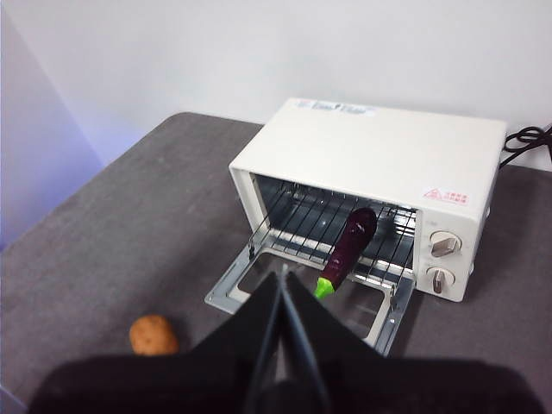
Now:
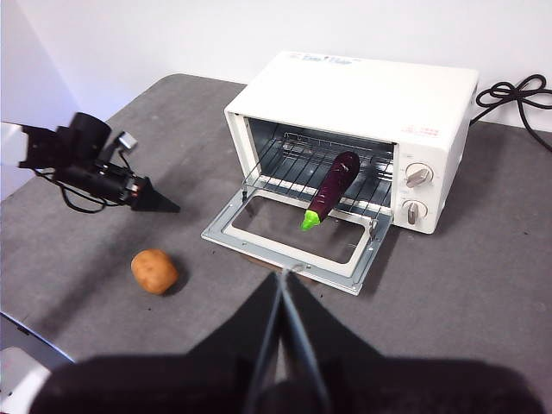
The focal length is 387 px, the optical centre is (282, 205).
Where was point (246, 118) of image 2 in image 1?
[252, 174]
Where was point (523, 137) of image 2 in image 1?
out of view
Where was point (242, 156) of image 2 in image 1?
[249, 211]
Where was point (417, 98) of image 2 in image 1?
[440, 155]
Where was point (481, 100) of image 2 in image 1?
[508, 145]
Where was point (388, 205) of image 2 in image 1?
[411, 267]
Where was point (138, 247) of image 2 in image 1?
[138, 308]
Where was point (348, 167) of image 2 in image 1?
[364, 227]
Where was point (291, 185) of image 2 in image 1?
[304, 241]
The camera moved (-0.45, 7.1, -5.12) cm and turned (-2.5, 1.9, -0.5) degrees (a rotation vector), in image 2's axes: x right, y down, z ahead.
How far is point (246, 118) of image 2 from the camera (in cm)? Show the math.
Match in image 1: (252, 174)
Lens distortion: small
Without the rotation = (252, 174) rotated by (2.5, -1.9, 0.5) degrees = (239, 156)
Disparity in y = 156 − 118 = 38 px
Pixels from centre = 156 − 205 = -49 px
Depth = (focal length × move down − pixels from centre × move ahead) ÷ disparity = (387 × 7.1 − (-49) × (-5.12)) ÷ 38 = (2747.7 − 250.88) ÷ 38 = 2496.82 ÷ 38 = 65.7 cm
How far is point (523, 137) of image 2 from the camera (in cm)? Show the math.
Match in image 1: out of view, so can't triangulate
Estimated depth ≈ 79.4 cm
